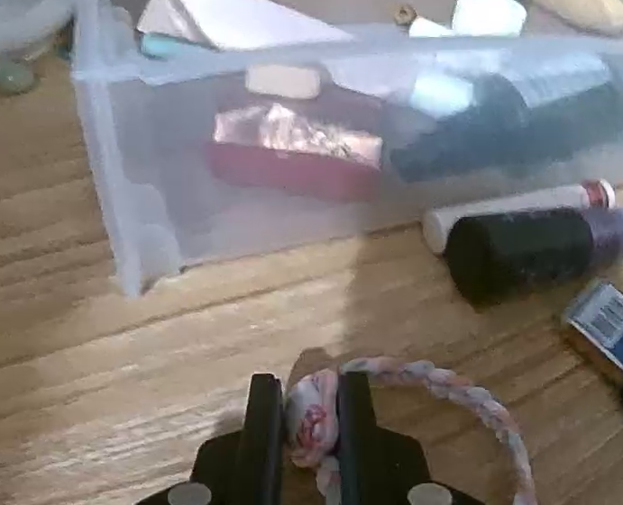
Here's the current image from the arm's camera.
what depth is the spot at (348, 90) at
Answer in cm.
~13.2 centimeters.
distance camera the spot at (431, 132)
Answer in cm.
~15.6 centimeters.
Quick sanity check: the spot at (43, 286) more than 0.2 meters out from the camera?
No.
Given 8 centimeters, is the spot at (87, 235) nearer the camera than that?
No.
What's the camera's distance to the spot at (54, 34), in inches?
~9.4 inches.
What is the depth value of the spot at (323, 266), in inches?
~6.9 inches.
